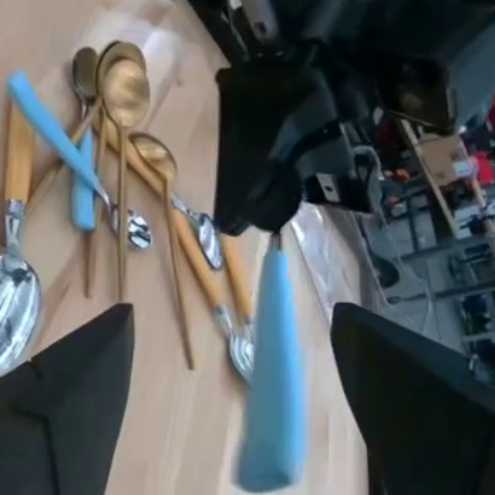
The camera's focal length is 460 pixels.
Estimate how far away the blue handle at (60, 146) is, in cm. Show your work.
True size ≈ 8.7 cm
Edges: (11, 77), (91, 188)
Size in the image = √((91 − 11)² + (188 − 77)²) = 137 px
Distance = focal length × true size ÷ size in the image = 460 × 8.7 ÷ 137 = 29.2 cm
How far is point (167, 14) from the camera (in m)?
0.52
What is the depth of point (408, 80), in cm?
21.5
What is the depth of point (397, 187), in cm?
337.5
